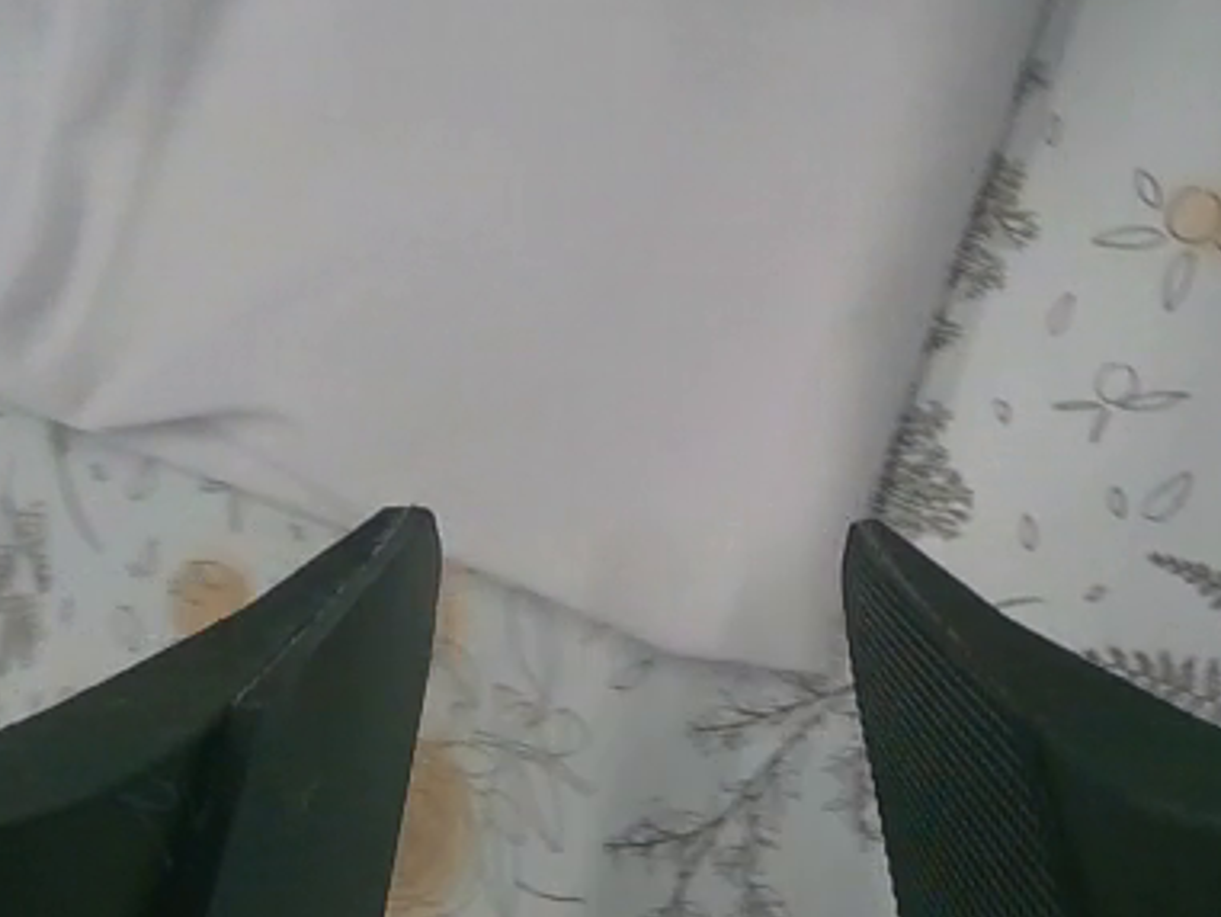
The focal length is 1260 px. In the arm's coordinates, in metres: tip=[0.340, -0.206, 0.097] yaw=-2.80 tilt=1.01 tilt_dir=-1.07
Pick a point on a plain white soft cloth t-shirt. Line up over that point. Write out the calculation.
Plain white soft cloth t-shirt: pixel (357, 59)
Going straight down, the gripper lands at: (747, 539)
Offset right in the image ~ -0.079 m
Offset up in the image ~ 0.098 m
Image right, in the arm's axes = (cos(yaw), sin(yaw)) = (cos(-2.80), sin(-2.80)) = (-0.942, -0.335)
Image up, in the arm's axes = (-sin(yaw), cos(yaw)) = (0.335, -0.942)
Move = offset right * image right + offset up * image up = -0.079 * (-0.942, -0.335) + 0.098 * (0.335, -0.942) = (0.107, -0.066) m
New position = tip + move = (0.340, -0.206) + (0.107, -0.066) = (0.447, -0.272) m
Length of the move = sqrt(0.107**2 + (-0.066)**2) = 0.126 m
Already lined up (within 0.02 m)? 0.126 >= 0.02, so no
